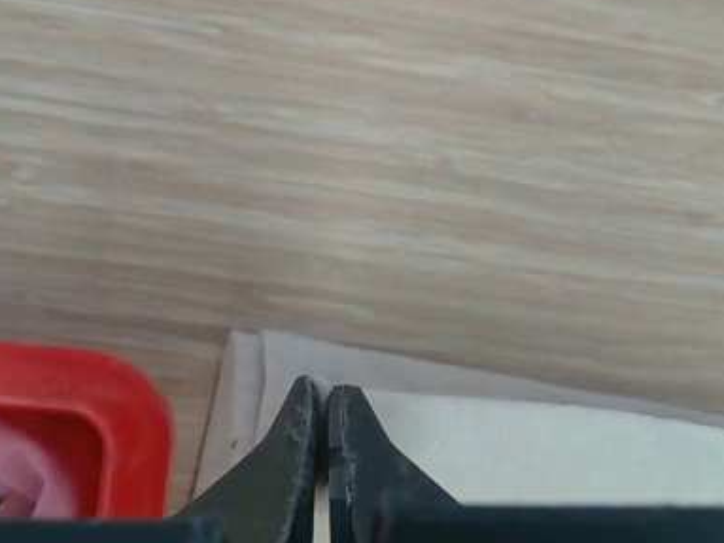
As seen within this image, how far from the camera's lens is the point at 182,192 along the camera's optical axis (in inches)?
9.59

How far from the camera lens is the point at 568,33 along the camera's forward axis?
0.891ft

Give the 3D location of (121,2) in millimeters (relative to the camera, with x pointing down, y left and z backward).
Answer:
(-90, 81, -252)

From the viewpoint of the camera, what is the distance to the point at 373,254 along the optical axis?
0.814 feet

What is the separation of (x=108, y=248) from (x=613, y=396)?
174mm

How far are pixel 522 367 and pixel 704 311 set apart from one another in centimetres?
6.9

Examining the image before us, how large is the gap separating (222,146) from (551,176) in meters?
0.11

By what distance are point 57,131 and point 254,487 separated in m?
0.19

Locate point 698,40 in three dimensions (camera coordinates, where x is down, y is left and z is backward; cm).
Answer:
(-8.5, -12.4, -27.8)

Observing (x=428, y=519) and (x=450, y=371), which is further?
(x=450, y=371)

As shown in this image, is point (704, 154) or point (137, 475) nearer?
point (137, 475)

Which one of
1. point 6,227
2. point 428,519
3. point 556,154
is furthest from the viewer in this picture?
point 556,154

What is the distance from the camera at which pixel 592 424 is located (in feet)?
0.81

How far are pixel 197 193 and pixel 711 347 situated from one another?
183 mm

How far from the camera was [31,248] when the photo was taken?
0.23 m

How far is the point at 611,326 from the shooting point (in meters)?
0.26

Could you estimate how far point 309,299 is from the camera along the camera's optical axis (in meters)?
0.24

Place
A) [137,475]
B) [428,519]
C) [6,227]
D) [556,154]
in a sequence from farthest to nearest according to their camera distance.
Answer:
[556,154]
[6,227]
[137,475]
[428,519]

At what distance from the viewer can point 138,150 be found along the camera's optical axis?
24.4cm

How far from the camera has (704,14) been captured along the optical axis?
0.919ft

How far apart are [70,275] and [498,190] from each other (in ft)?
0.47

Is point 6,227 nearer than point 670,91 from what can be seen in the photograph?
Yes

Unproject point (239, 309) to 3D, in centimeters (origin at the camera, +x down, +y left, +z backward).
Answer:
(1.2, 4.0, -23.9)
